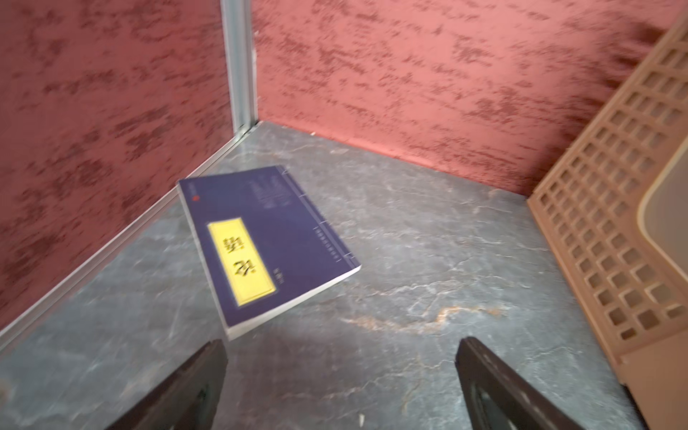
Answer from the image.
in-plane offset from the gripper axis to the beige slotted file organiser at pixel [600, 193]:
0.315 m to the right and 0.024 m down
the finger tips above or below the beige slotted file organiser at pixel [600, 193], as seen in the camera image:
below
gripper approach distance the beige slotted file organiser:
0.208 m
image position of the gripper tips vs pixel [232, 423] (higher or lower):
higher
